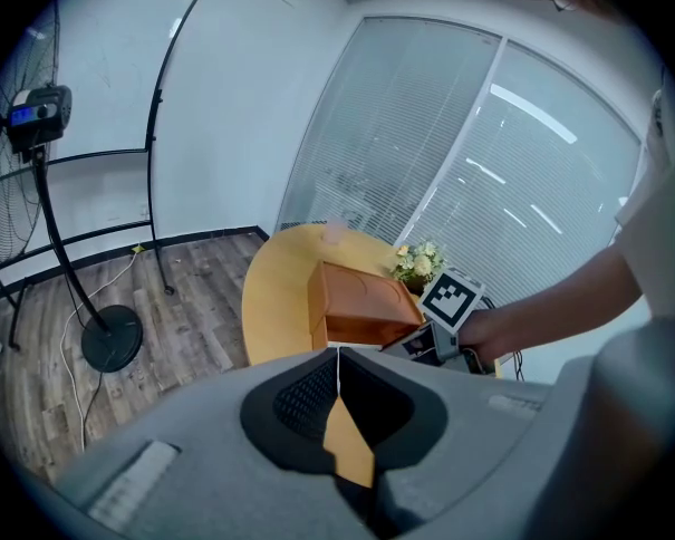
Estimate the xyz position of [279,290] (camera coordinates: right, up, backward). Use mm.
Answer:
(-128, -46, -361)

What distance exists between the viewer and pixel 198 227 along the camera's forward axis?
4.187ft

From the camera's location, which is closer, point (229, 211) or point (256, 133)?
point (256, 133)

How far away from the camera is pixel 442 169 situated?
756 mm

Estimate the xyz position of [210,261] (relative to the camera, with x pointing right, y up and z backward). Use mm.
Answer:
(-1093, 65, -1255)

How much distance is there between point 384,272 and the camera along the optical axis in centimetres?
64.1

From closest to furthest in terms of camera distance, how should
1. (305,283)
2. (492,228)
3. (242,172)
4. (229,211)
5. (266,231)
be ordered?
(305,283) → (492,228) → (242,172) → (229,211) → (266,231)

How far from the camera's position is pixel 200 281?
1077mm

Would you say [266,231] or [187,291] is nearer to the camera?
[187,291]

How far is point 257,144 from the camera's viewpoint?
1149 millimetres

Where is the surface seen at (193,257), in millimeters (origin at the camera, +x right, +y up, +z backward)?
(-1239, 102, -1197)

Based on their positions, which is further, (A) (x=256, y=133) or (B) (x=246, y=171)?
(B) (x=246, y=171)

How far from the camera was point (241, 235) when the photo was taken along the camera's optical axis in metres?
1.690

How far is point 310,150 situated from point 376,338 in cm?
147.5

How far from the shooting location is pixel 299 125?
1206 millimetres

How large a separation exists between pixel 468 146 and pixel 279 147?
4.884 feet

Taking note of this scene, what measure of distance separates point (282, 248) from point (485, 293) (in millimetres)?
1112

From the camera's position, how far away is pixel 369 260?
2.200ft

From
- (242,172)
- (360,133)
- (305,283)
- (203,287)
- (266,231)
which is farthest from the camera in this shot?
(266,231)

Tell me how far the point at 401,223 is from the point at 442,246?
29.0 cm

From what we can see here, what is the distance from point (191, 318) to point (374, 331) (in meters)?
1.148

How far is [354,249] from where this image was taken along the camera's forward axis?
694mm

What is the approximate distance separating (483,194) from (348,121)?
3.384 ft
